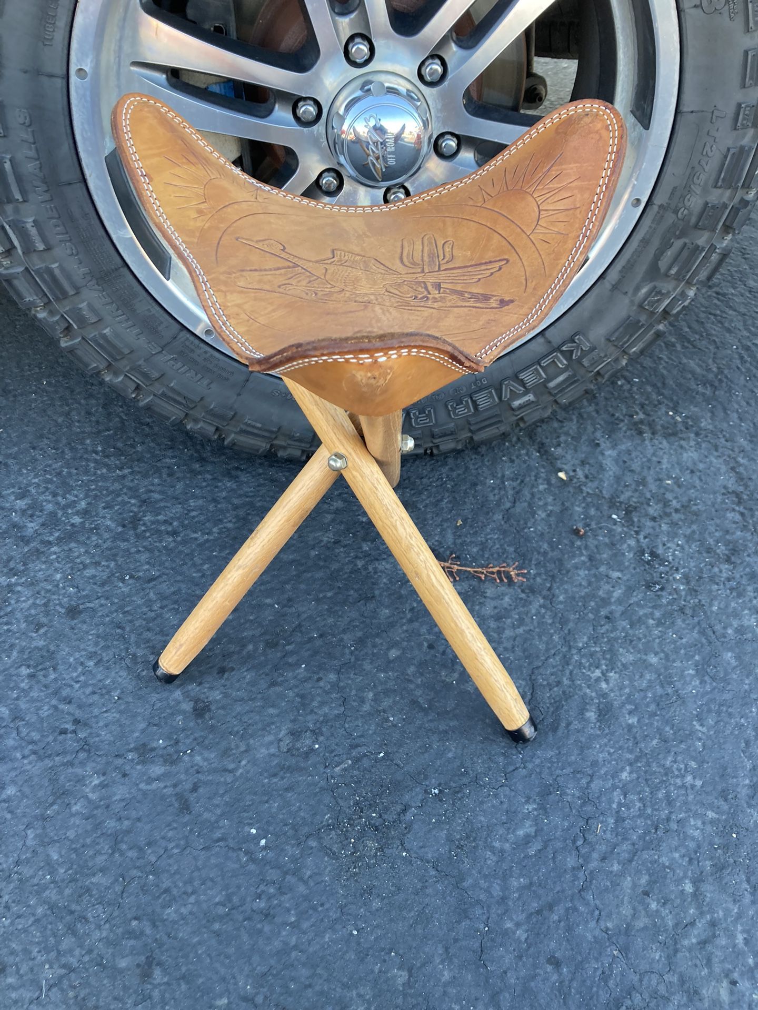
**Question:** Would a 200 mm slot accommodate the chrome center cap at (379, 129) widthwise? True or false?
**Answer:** true

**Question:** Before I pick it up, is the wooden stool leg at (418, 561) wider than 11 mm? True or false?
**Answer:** true

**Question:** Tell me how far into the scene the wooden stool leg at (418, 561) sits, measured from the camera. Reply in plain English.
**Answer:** 873 mm, roughly.

